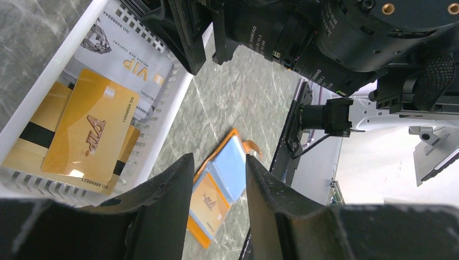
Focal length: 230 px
1. What is the position of the gold card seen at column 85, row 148 expressed in the camera frame? Axes: x forward, y left, z up. Answer in inches.
(7.6, 4.7, -0.6)
